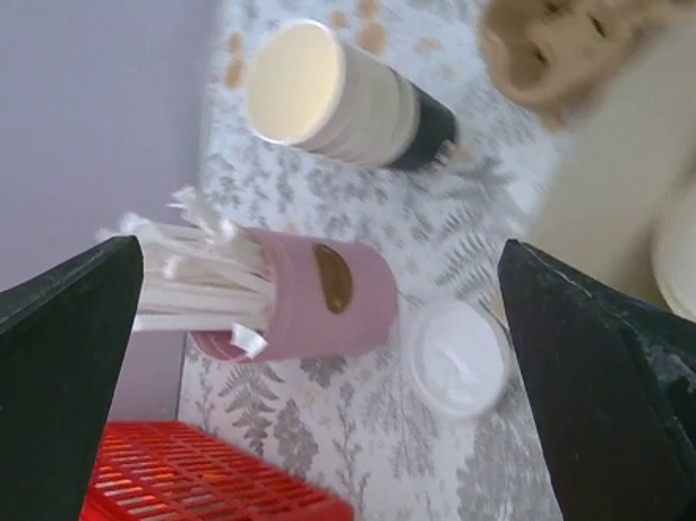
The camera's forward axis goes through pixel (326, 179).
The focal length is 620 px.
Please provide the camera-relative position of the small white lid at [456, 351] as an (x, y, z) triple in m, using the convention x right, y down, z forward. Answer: (0.105, 0.138, 0.498)
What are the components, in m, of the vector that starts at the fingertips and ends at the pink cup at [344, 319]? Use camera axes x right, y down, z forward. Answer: (0.016, 0.094, 0.347)
